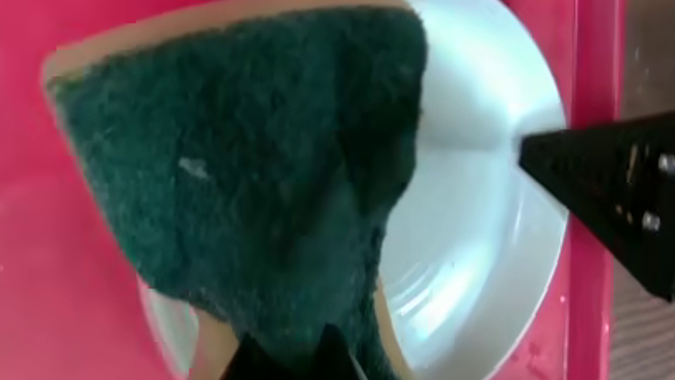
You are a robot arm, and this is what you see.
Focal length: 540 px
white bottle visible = No.
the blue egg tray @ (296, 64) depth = Not found.
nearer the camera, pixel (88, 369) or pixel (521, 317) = Pixel (88, 369).
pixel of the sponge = (246, 180)
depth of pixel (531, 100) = 238 millimeters.
